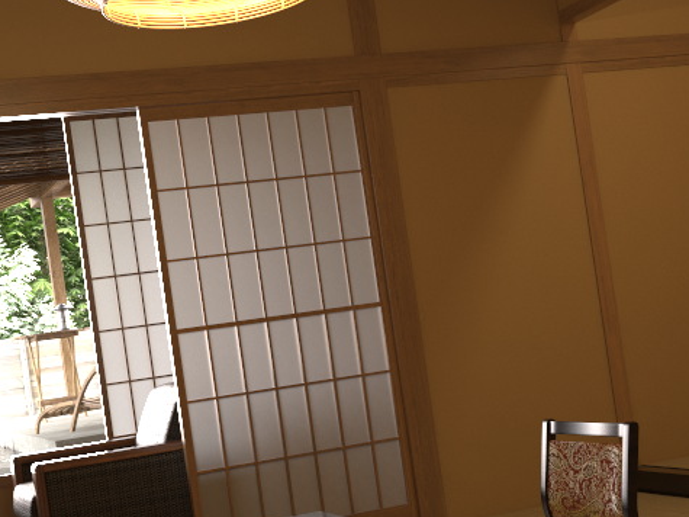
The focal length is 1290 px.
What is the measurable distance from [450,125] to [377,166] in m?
0.41

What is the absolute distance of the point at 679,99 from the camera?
629 cm

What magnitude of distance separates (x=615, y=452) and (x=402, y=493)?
553 centimetres

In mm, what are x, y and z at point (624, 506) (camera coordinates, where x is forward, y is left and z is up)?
(3636, -786, -697)

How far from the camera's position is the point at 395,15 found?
5780 mm

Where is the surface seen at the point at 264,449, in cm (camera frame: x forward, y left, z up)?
(864, 54, -129)

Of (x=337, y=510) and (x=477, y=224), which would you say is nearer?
(x=477, y=224)

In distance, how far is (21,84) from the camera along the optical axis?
201 inches

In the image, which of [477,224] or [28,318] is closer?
[477,224]

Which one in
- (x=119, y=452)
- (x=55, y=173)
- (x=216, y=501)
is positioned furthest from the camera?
(x=216, y=501)

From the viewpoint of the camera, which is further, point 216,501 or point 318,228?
point 318,228

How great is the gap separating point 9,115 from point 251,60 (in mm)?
1060

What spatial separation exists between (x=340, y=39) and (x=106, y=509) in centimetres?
227

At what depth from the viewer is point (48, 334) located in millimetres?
10430

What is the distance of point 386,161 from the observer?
18.6ft

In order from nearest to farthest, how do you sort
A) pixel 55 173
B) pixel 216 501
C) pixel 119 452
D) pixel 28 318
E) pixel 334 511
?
1. pixel 119 452
2. pixel 55 173
3. pixel 216 501
4. pixel 334 511
5. pixel 28 318

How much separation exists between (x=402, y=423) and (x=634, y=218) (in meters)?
1.52

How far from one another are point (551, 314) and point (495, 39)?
4.19ft

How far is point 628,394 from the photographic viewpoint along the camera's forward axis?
19.7ft

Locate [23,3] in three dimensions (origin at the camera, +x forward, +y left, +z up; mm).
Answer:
(5169, 1292, 1024)

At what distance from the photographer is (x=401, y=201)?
568 centimetres

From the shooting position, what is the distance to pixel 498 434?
5.76 meters

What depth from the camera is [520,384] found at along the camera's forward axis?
19.1ft
